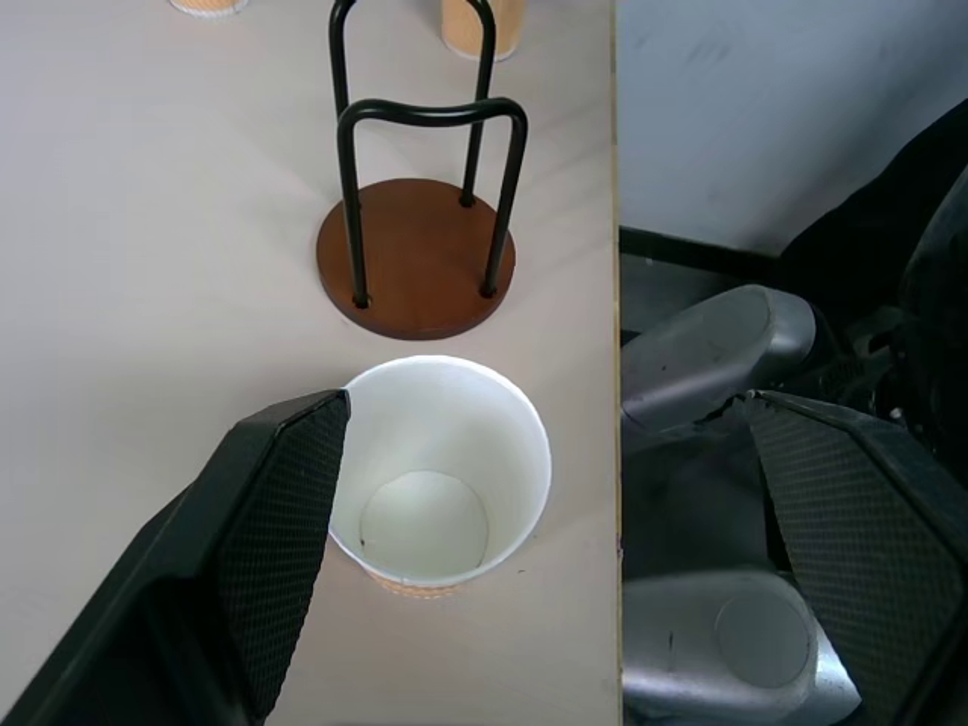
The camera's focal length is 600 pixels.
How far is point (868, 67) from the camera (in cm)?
83.9
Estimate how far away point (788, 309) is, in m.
0.44
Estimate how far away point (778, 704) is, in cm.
34.8
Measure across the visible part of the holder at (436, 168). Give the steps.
True size ~ 6.9 cm
Endpoints: (340, 163), (519, 174)
Size in pixels = sqrt((519 - 340)**2 + (174 - 163)**2) = 179 px
